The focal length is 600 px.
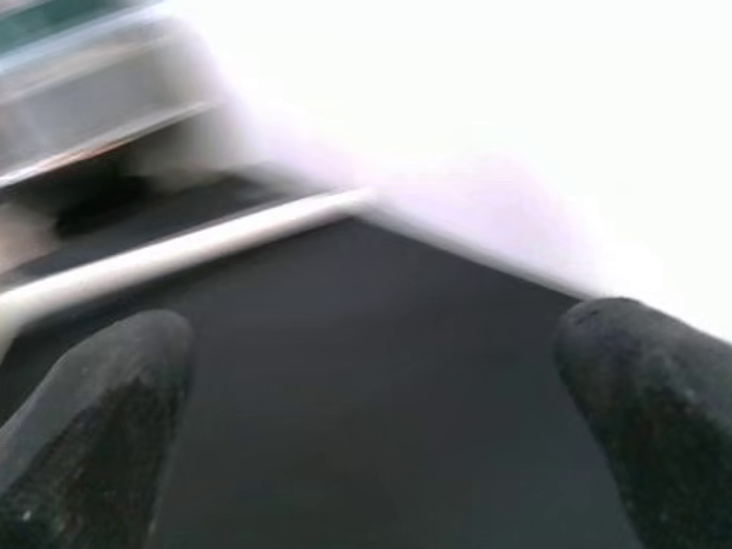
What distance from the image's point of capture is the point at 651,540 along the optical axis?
8.0 centimetres

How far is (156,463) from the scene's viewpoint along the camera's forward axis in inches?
3.19

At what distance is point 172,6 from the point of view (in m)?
0.766

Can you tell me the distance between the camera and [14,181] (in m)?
0.859

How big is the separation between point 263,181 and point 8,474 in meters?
0.755

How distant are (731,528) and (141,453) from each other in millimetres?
68

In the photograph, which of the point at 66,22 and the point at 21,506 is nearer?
the point at 21,506

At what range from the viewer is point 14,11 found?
80.6 centimetres

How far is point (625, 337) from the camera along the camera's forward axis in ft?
0.277

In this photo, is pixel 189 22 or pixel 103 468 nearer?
pixel 103 468

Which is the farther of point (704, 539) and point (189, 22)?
point (189, 22)

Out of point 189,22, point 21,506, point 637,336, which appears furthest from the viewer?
point 189,22

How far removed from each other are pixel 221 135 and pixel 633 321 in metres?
0.798

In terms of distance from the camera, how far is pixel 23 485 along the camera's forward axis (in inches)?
2.28

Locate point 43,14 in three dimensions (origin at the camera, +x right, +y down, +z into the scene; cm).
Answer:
(-45.6, -36.9, 81.8)

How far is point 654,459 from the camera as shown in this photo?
0.256 ft

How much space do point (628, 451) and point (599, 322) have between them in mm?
19

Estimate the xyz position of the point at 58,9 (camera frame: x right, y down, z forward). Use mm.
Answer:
(-438, -378, 825)

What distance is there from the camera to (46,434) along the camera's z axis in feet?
0.205

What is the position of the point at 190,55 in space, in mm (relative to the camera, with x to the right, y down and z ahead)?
(-231, -289, 776)

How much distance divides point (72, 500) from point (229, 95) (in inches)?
30.30

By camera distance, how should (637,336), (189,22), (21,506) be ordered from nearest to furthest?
(21,506) < (637,336) < (189,22)

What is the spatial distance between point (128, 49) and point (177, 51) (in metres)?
0.141
